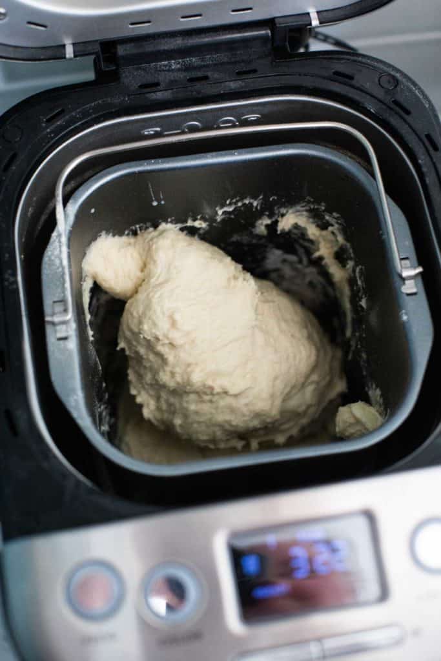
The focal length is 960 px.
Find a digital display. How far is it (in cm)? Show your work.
Pixel: (306, 567)
Edge pixels: (236, 578), (375, 556)
Apparent size = sqrt((375 - 236)**2 + (578 - 556)**2) = 141 px
Actual size ~ 5.6 cm
Distance from the camera = focal length * actual size / apparent size = 960 * 5.6 / 141 = 38.1 cm
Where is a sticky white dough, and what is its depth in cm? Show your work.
Pixel: (214, 342)
Edge pixels: (95, 243), (309, 421)
Apparent size = sqrt((309 - 95)**2 + (421 - 243)**2) = 278 px
Actual size ~ 14.2 cm
Distance from the camera = focal length * actual size / apparent size = 960 * 14.2 / 278 = 49.0 cm
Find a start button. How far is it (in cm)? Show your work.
Pixel: (94, 590)
Edge pixels: (92, 620), (99, 561)
Apparent size = sqrt((99 - 92)**2 + (620 - 561)**2) = 59 px
Actual size ~ 2.3 cm
Distance from the camera = focal length * actual size / apparent size = 960 * 2.3 / 59 = 37.4 cm
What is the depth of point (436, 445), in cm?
40.0
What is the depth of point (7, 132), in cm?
45.0
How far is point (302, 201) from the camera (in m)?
0.50
